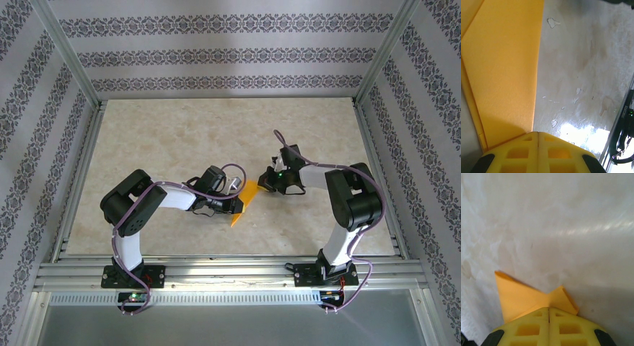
approach-axis distance from fingertips to the black bracket near (627, 105): 0.217 m.
the black bracket near (627, 105) side-to-side offset from the jaws: 0.216 m to the right.
